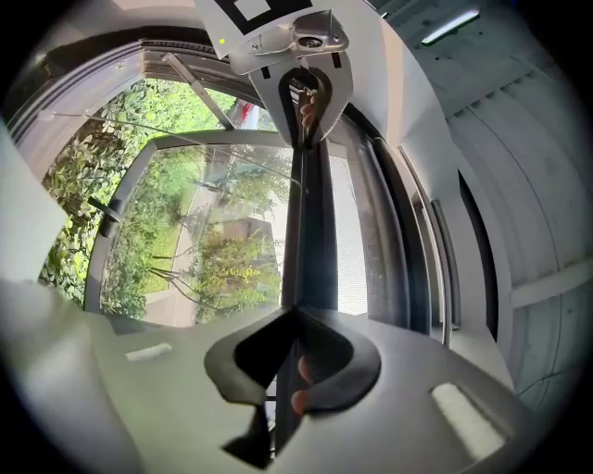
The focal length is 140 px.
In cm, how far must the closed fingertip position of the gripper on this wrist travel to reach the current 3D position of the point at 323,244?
5.8

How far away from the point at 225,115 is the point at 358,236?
0.532 metres

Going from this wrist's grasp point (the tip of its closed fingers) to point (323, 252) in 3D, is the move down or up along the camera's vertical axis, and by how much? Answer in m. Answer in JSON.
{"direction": "up", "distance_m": 0.040}

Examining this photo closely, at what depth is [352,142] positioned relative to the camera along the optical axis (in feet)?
1.317

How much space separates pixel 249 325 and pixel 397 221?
346mm

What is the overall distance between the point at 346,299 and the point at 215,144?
60.4 cm

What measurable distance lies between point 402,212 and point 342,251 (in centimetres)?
17.4

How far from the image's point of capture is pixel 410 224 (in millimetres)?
271

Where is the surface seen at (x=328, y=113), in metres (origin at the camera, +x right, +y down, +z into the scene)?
(0.035, -0.131, 0.118)

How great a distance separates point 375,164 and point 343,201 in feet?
0.508

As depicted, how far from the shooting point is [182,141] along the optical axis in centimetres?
36.3

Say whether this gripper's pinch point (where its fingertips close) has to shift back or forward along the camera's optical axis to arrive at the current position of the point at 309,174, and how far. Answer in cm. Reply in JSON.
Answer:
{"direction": "forward", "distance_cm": 3.5}

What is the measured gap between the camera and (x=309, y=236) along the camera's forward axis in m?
0.122

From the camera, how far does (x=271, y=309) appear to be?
97 mm

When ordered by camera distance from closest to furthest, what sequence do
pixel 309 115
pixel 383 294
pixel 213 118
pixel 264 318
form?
1. pixel 264 318
2. pixel 309 115
3. pixel 383 294
4. pixel 213 118

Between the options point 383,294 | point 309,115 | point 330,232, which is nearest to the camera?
point 330,232

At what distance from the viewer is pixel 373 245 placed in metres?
0.318

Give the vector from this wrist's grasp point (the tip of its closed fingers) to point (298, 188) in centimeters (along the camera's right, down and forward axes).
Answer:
(1.0, -10.2, 3.1)

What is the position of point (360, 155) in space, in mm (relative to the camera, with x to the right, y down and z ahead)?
(216, -268, 403)

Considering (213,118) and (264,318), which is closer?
(264,318)

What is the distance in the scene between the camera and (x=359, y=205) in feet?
1.229

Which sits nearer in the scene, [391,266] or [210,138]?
[391,266]

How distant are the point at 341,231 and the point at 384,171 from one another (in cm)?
22.2

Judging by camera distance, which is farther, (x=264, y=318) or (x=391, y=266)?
(x=391, y=266)

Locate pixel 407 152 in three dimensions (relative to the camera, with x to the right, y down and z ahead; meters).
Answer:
(0.442, -0.335, 0.419)

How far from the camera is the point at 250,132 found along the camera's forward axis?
0.380 m

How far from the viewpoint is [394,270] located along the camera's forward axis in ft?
0.865
